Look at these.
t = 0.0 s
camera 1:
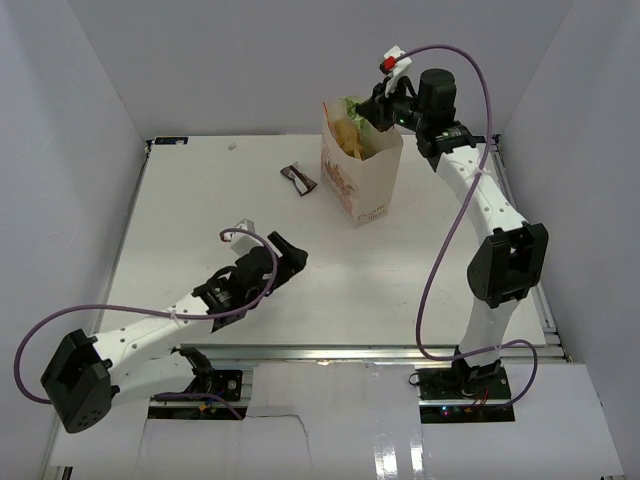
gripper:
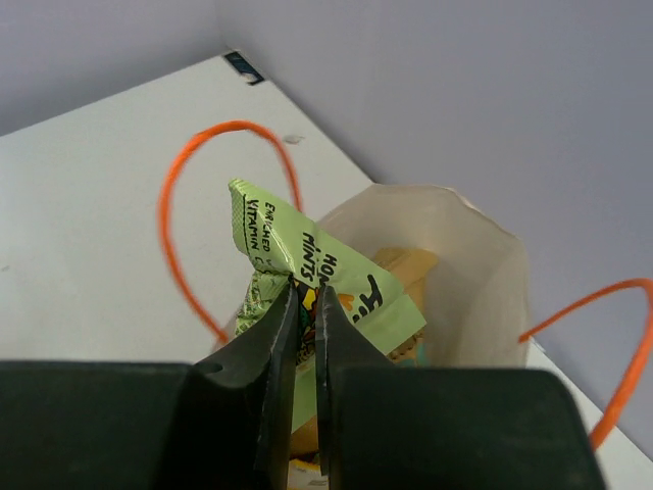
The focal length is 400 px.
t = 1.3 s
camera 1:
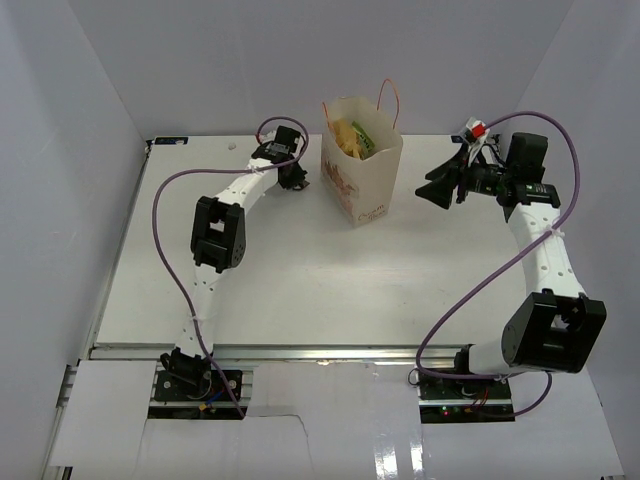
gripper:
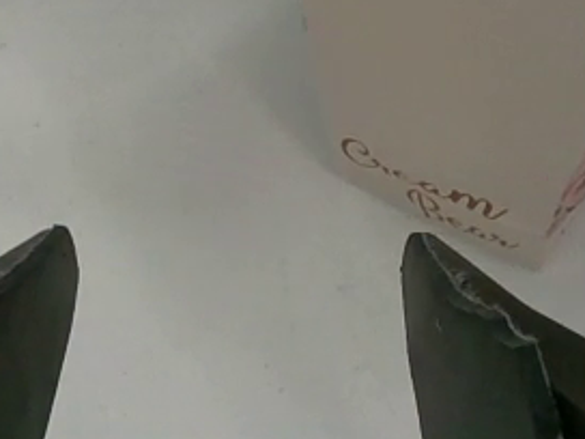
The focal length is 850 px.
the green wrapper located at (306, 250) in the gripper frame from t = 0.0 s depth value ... 14.5 cm
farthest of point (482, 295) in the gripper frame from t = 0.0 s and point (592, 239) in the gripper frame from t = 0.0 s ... point (592, 239) in the gripper frame from t = 0.0 s
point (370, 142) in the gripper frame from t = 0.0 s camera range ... 58.5 cm
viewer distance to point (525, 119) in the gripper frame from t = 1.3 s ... 28.9 cm
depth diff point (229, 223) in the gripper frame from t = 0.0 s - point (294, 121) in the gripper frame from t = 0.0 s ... -11.3 cm
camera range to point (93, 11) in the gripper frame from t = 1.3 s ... 51.7 cm
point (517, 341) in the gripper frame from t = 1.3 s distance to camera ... 9.7 cm
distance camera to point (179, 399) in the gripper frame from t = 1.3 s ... 41.9 cm
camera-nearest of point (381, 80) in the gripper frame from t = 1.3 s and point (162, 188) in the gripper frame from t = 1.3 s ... point (381, 80) in the gripper frame from t = 1.3 s
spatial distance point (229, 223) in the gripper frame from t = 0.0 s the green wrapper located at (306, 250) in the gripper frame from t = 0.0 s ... 44.4 cm
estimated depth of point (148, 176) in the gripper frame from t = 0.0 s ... 60.4 cm
